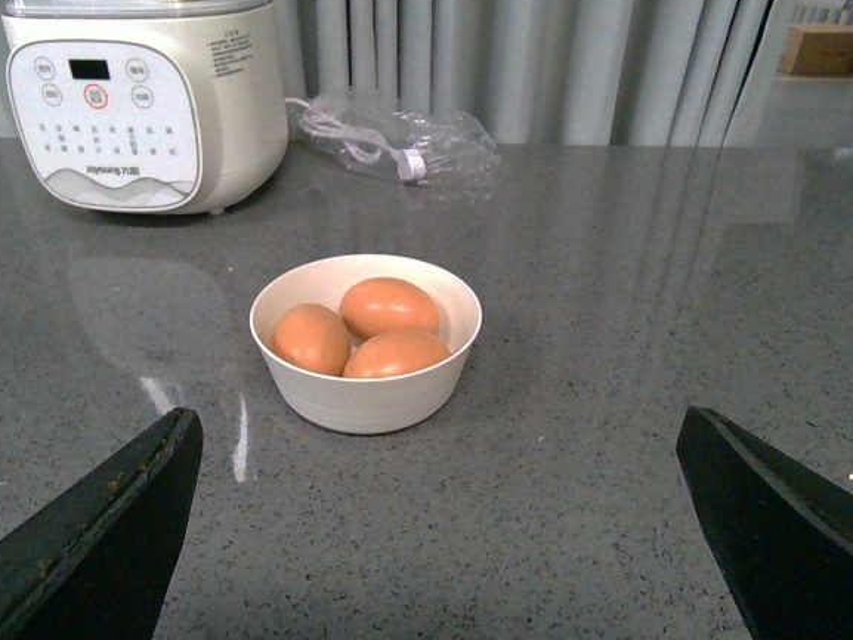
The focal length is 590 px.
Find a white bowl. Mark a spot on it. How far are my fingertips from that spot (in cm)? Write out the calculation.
Where the fingertips would meet: at (427, 424), depth ~ 10.0 cm
White bowl: at (388, 404), depth ~ 27.2 cm
Forward = object depth - fingertip depth = 27.2 - 10.0 = 17.2 cm
Right of the fingertips ~ -0.5 cm
Down from the fingertips ~ 2.9 cm
Distance = sqrt(forward**2 + right**2 + down**2) = sqrt(17.2**2 + (-0.5)**2 + 2.9**2) = 17.4 cm
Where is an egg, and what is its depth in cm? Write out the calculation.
Location: (309, 337)
Edges: (279, 322), (349, 352)
Apparent size = sqrt((349 - 279)**2 + (352 - 322)**2) = 76 px
Actual size ~ 4.1 cm
Distance = focal length * actual size / apparent size = 590 * 4.1 / 76 = 31.8 cm
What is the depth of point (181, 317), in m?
0.388
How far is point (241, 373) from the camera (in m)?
0.336
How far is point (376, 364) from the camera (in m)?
0.276
